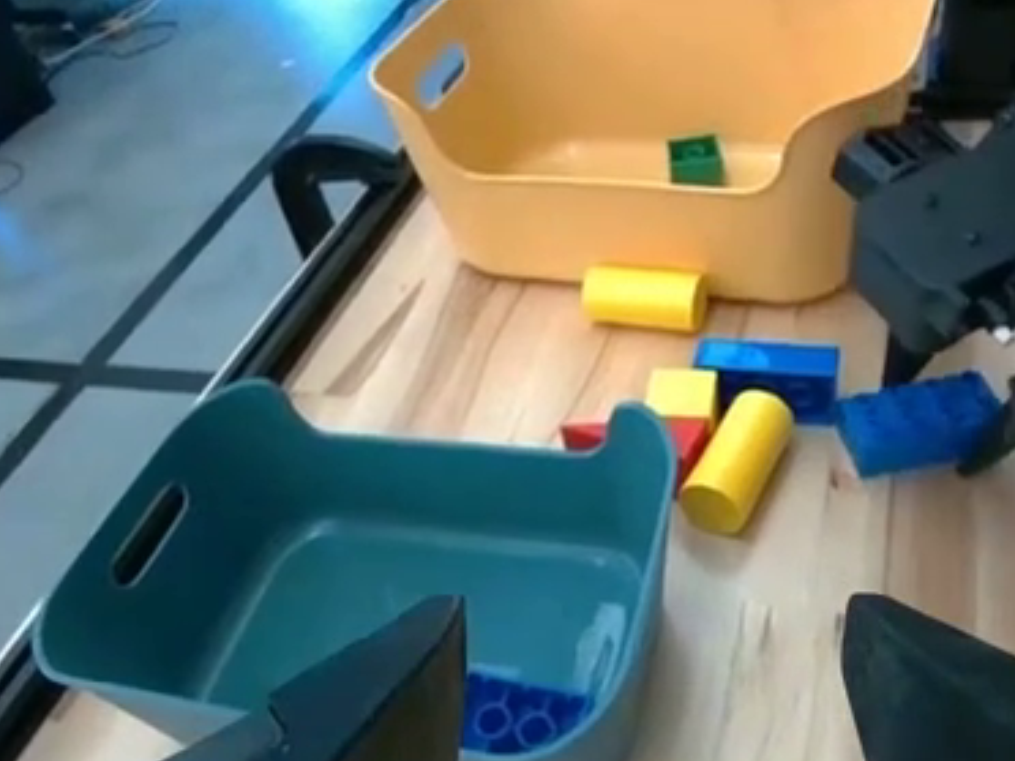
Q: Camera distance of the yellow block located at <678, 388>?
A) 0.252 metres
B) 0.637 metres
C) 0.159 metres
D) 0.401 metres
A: D
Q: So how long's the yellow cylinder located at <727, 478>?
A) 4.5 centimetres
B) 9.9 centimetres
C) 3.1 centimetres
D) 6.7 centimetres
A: D
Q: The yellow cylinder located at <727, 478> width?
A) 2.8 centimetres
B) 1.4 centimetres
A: A
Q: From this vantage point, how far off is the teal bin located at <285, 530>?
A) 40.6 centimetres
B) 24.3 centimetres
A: A
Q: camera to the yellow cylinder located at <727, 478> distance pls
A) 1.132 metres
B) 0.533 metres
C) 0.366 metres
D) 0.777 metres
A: C
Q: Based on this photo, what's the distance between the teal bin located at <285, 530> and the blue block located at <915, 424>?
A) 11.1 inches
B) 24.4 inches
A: A
